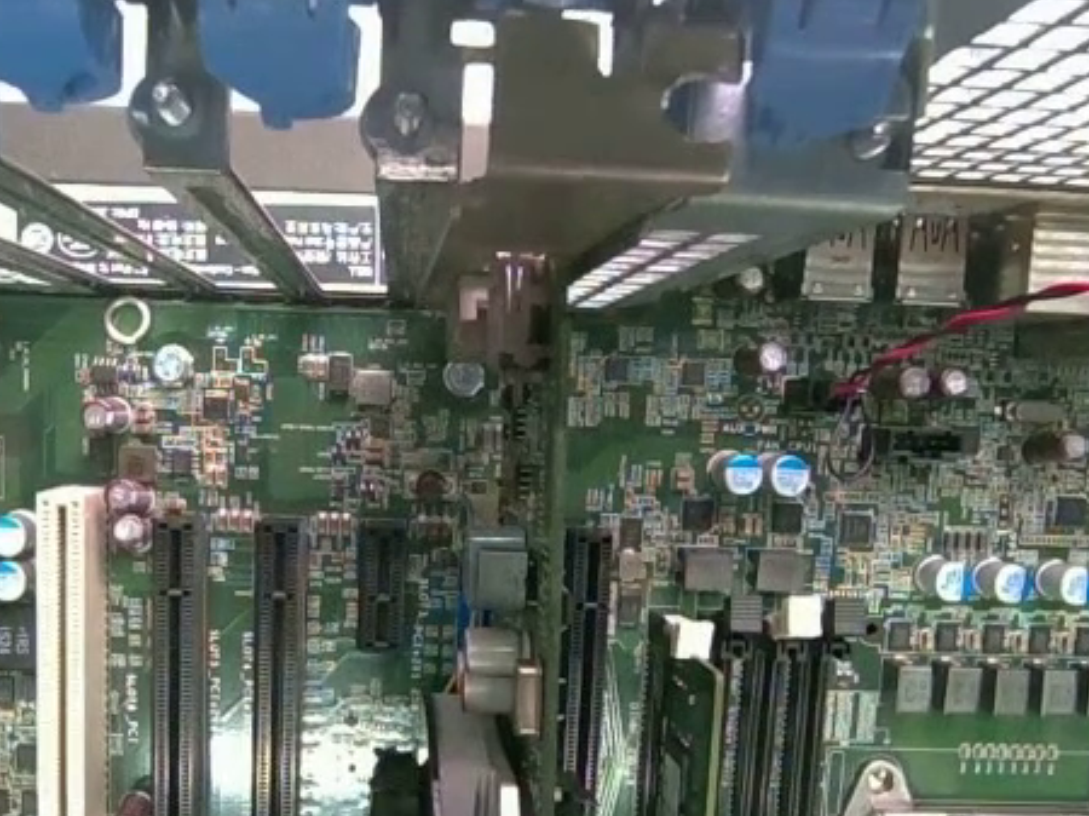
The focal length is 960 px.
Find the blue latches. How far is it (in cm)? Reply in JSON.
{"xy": [286, 3], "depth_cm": 7.0}
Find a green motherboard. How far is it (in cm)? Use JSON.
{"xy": [814, 536], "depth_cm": 19.8}
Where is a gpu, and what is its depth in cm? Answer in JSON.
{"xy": [473, 776], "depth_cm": 13.4}
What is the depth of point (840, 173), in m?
0.08
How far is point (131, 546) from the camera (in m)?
0.19
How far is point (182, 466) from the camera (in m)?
0.19
